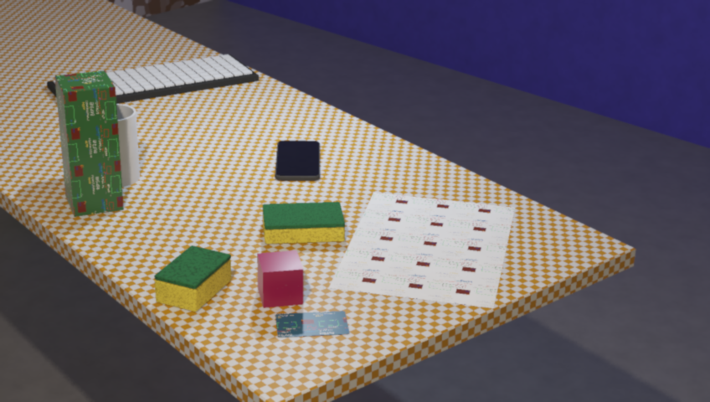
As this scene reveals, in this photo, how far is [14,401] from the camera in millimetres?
2496

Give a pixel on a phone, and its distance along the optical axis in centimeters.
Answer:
[297,161], 188.6 centimeters

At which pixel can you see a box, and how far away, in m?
(90, 142), 1.675 m

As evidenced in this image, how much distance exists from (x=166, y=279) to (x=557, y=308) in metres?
1.582

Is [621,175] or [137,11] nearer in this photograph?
[621,175]

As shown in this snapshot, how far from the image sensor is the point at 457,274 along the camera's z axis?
1583 mm

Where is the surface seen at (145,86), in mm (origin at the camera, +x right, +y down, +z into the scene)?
(-372, -203, 2149)

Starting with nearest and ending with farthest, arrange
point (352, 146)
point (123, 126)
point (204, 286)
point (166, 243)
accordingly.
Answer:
point (204, 286) < point (166, 243) < point (123, 126) < point (352, 146)

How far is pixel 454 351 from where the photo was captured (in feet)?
8.871

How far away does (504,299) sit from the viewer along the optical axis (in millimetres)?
1527

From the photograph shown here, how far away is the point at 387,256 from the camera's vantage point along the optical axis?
1.623 meters

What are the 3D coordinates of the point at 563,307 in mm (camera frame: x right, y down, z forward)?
(496, 254, 2888)

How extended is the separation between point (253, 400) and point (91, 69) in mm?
1117

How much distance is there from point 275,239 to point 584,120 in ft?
8.290

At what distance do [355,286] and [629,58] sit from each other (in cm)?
257.8

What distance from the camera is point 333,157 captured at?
75.66 inches

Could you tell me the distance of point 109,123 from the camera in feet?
5.491

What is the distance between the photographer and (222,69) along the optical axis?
223.8 centimetres

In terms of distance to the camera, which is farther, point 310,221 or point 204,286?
point 310,221
